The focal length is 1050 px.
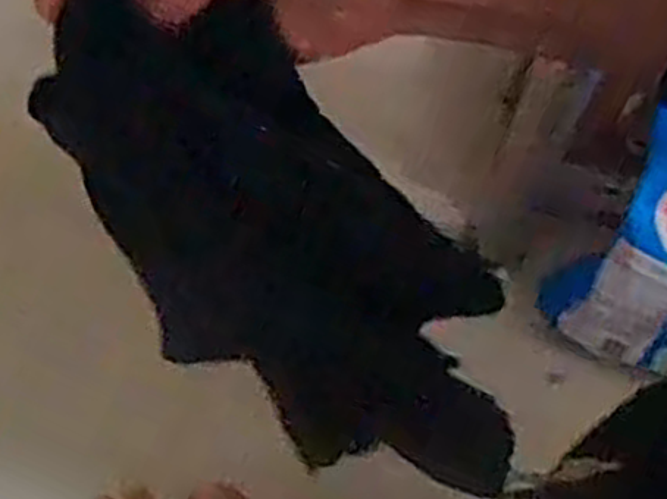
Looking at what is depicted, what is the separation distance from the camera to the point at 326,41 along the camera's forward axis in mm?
405

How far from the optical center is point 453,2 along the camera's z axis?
395 mm

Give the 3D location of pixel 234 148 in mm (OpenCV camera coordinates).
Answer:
(-40, -41, 423)

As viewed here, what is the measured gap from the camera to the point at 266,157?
427 millimetres

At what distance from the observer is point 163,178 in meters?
0.423

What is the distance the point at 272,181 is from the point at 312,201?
0.019 meters

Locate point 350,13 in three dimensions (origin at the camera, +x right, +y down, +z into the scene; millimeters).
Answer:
(6, -89, 399)

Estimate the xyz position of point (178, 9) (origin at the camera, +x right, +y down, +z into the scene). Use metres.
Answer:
(-0.055, -0.086, 0.375)

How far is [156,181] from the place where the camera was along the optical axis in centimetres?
42.3

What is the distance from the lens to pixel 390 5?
39.7 centimetres

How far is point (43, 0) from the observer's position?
371 millimetres

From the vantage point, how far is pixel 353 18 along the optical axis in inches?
15.73

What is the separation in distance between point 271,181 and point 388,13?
0.083 metres

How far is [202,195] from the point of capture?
42.9 cm
